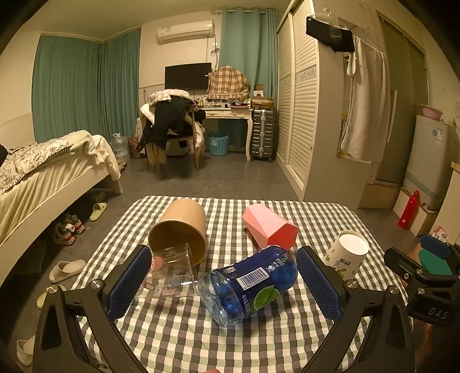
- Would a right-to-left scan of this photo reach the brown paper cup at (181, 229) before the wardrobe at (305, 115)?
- No
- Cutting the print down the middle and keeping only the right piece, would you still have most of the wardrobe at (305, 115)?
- Yes
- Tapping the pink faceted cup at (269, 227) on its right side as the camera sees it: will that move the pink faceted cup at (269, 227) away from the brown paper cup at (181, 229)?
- No
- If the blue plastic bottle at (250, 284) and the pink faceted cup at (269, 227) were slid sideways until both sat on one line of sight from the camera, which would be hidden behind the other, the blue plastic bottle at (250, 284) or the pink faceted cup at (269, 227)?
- The pink faceted cup
